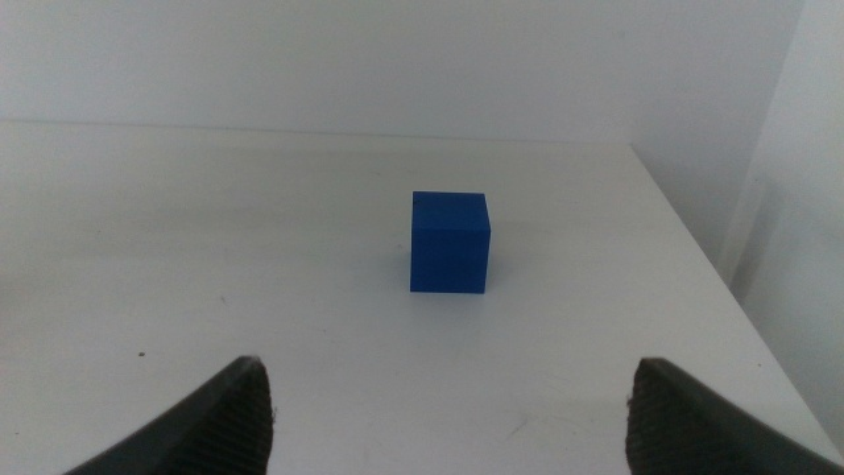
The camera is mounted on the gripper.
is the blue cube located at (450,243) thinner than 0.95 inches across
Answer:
No
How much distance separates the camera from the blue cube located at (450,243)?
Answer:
Around 15.0 inches
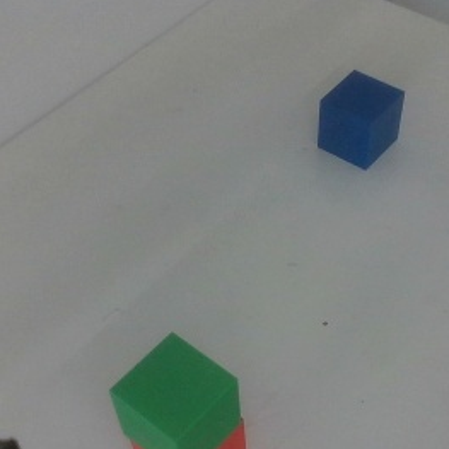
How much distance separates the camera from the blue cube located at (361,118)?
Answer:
Around 24.9 inches
